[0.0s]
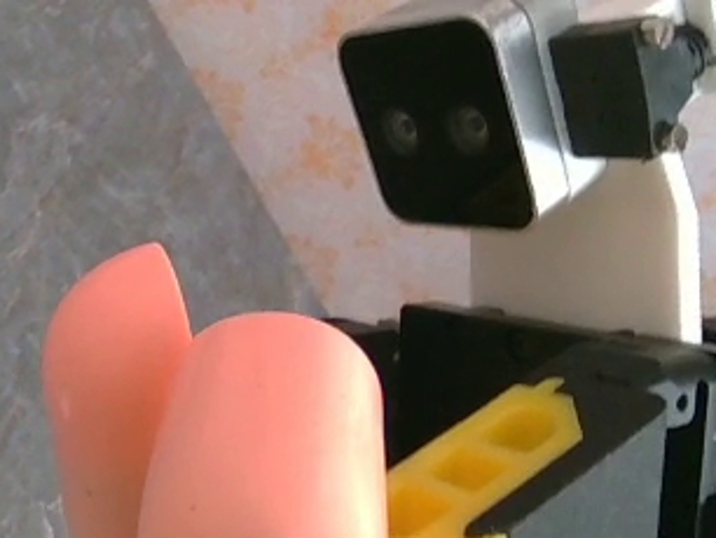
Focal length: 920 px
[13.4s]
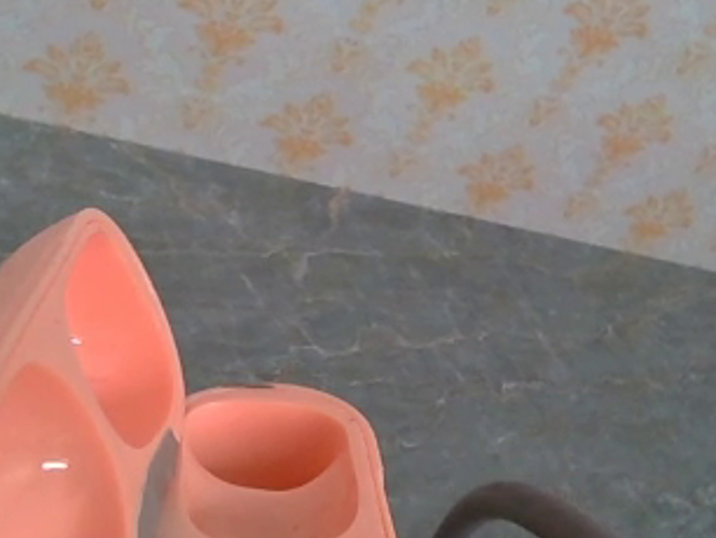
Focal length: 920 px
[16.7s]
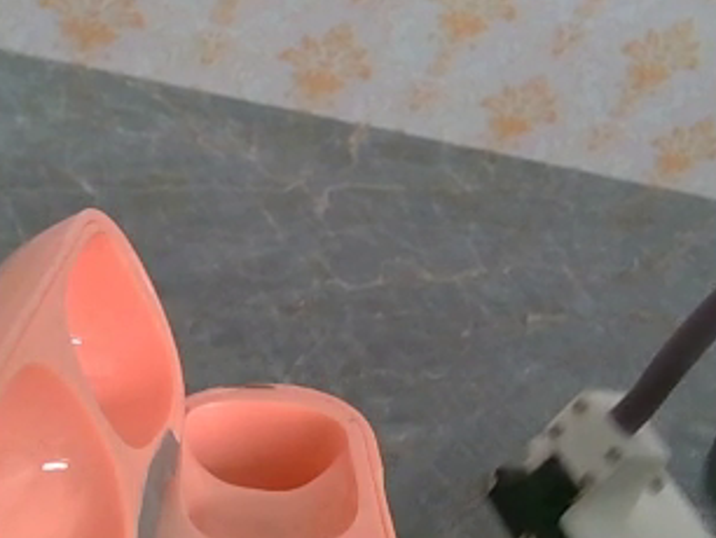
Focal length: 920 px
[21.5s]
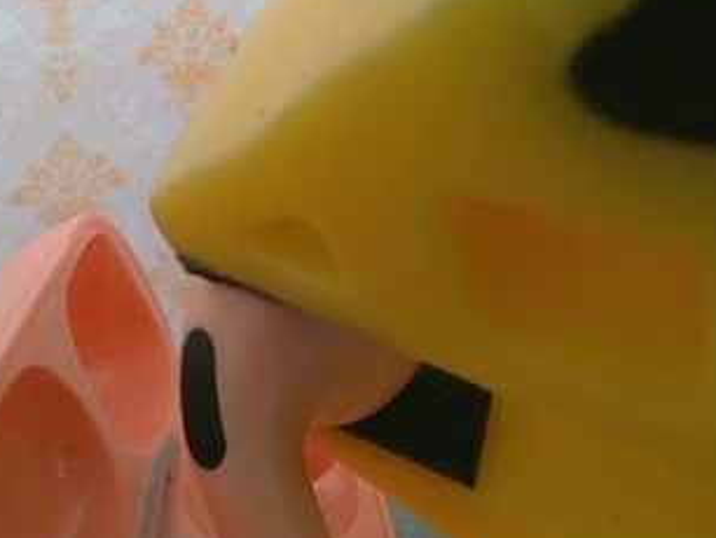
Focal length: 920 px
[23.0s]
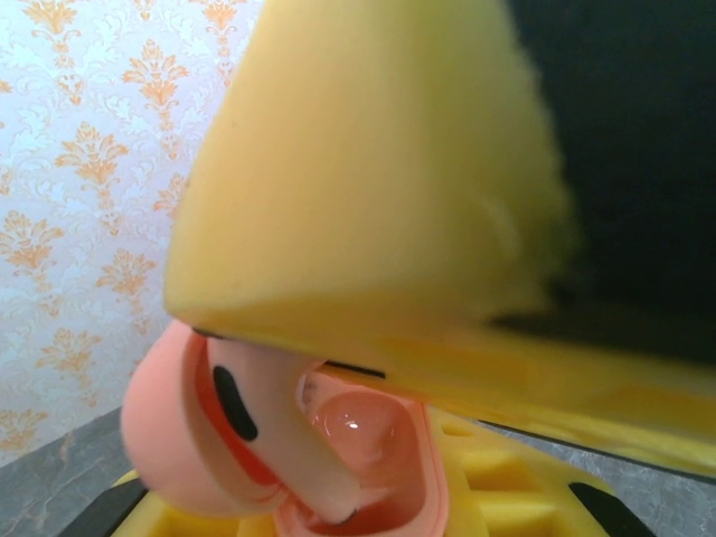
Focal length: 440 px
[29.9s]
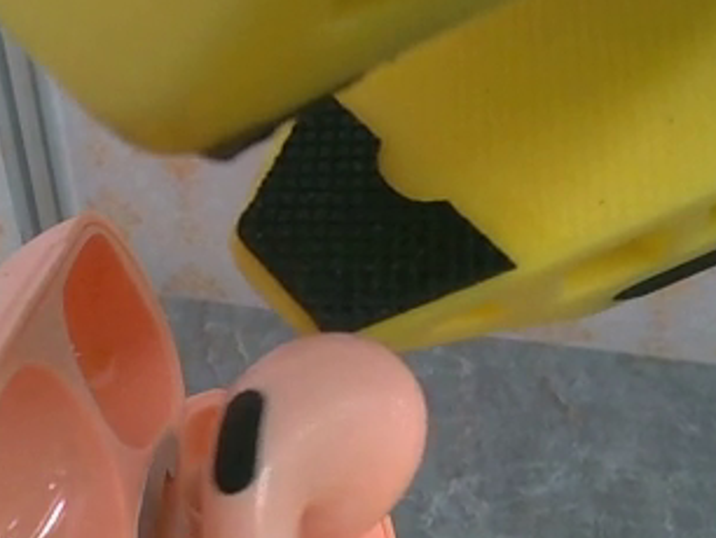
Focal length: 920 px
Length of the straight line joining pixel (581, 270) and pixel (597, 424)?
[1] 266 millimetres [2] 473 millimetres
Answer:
[2] 473 millimetres
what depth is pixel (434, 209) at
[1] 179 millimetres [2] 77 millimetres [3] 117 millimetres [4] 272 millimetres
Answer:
[2] 77 millimetres
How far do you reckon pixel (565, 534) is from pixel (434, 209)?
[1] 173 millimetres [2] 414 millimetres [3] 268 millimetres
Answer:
[2] 414 millimetres
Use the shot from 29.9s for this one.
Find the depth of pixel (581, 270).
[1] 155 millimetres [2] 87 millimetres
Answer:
[2] 87 millimetres
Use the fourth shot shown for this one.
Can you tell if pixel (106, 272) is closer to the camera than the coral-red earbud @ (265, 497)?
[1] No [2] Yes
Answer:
[1] No
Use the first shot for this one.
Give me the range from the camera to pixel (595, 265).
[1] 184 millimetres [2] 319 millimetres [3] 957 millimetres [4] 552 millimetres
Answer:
[1] 184 millimetres
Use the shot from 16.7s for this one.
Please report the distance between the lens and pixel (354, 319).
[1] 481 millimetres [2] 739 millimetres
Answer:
[1] 481 millimetres
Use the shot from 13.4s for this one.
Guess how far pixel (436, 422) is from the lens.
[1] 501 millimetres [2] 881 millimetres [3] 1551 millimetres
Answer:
[1] 501 millimetres
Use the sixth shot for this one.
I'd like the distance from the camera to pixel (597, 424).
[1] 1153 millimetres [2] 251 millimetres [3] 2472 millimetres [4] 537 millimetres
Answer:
[4] 537 millimetres
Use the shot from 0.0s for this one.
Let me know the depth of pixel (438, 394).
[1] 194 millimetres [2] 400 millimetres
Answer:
[1] 194 millimetres
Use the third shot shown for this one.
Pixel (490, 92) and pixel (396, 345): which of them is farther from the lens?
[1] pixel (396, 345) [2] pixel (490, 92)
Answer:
[2] pixel (490, 92)
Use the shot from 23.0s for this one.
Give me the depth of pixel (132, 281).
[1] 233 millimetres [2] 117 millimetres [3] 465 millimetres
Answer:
[3] 465 millimetres
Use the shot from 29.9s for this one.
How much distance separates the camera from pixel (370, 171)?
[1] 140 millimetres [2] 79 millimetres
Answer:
[2] 79 millimetres
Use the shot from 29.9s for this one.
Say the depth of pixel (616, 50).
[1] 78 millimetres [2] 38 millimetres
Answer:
[1] 78 millimetres
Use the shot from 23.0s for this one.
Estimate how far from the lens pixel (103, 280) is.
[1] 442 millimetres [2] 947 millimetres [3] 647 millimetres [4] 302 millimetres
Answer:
[1] 442 millimetres
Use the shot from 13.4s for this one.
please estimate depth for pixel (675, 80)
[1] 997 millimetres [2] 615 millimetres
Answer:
[2] 615 millimetres
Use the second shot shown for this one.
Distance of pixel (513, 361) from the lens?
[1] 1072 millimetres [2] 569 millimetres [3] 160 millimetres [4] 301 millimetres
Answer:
[2] 569 millimetres
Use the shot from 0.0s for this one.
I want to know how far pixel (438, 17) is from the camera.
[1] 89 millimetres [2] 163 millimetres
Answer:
[2] 163 millimetres
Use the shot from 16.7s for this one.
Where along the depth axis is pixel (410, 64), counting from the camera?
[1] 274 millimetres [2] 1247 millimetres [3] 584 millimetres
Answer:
[3] 584 millimetres
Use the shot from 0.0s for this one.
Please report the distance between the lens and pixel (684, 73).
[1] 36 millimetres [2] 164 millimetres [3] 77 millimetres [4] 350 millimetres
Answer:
[2] 164 millimetres
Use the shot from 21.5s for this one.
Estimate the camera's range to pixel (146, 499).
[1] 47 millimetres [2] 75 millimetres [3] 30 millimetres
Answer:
[2] 75 millimetres
